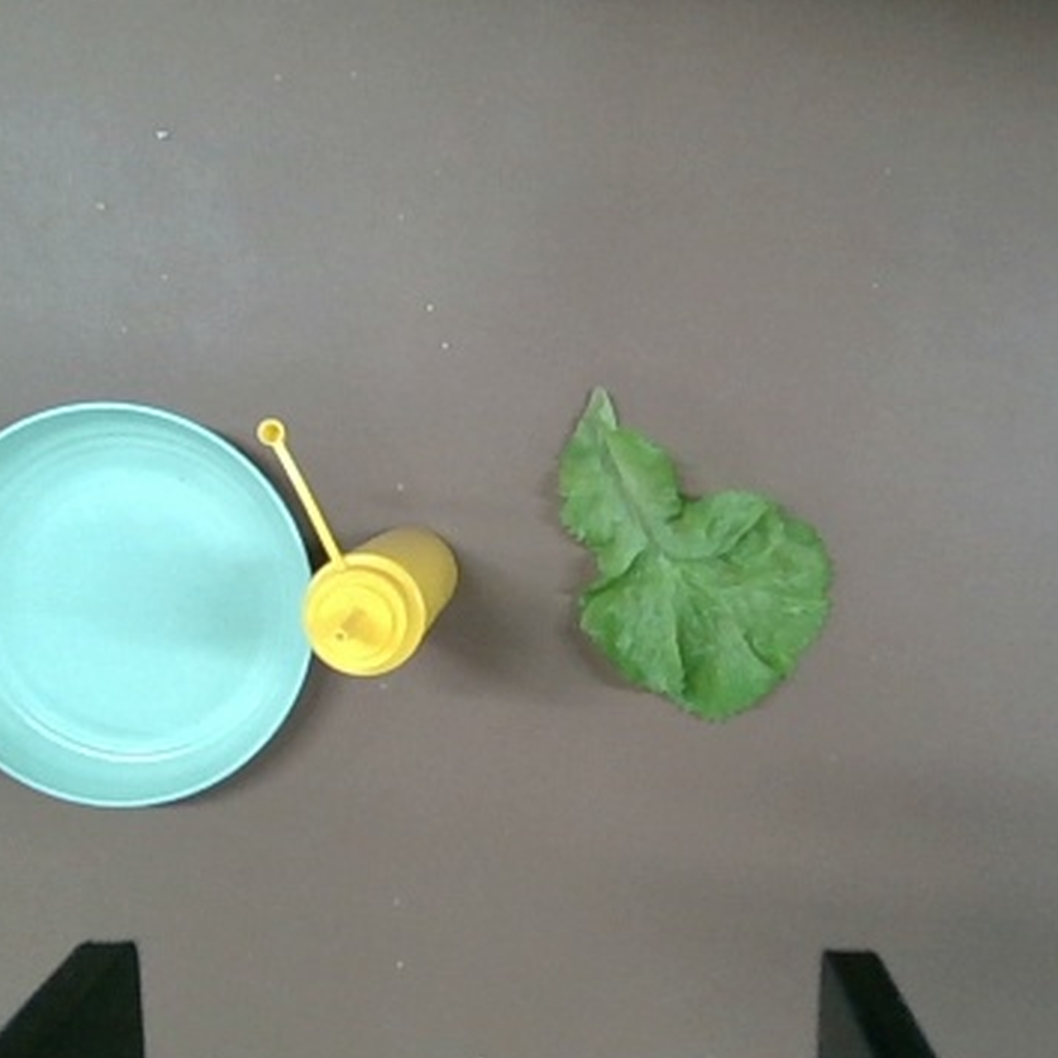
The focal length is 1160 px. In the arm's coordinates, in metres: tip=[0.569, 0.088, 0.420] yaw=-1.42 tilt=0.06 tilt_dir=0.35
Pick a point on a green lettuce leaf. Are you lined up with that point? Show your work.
Green lettuce leaf: pixel (697, 581)
Spot straight below the gripper: (547, 623)
Offset right in the image: about 0.075 m
Offset up in the image: about 0.021 m
Image right, in the arm's axes = (cos(yaw), sin(yaw)) = (cos(-1.42), sin(-1.42)) = (0.150, -0.989)
Image up, in the arm's axes = (-sin(yaw), cos(yaw)) = (0.989, 0.150)
Move = offset right * image right + offset up * image up = 0.075 * (0.150, -0.989) + 0.021 * (0.989, 0.150) = (0.032, -0.071) m
Goal = tip + move = (0.569, 0.088) + (0.032, -0.071) = (0.601, 0.017) m
Distance to move = sqrt(0.032^2 + (-0.071)^2) = 0.078 m
Lined up (within 0.02 m)? 0.078 >= 0.02, so no
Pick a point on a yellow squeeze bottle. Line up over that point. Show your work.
Yellow squeeze bottle: pixel (378, 599)
Spot straight below the gripper: (547, 623)
Offset right in the image: about -0.059 m
Offset up in the image: about 0.028 m
Image right, in the arm's axes = (cos(yaw), sin(yaw)) = (cos(-1.42), sin(-1.42)) = (0.150, -0.989)
Image up, in the arm's axes = (-sin(yaw), cos(yaw)) = (0.989, 0.150)
Move = offset right * image right + offset up * image up = -0.059 * (0.150, -0.989) + 0.028 * (0.989, 0.150) = (0.019, 0.063) m
Goal = tip + move = (0.569, 0.088) + (0.019, 0.063) = (0.588, 0.151) m
Distance to move = sqrt(0.019^2 + 0.063^2) = 0.066 m
Lined up before moving (within 0.02 m)? 0.066 >= 0.02, so no
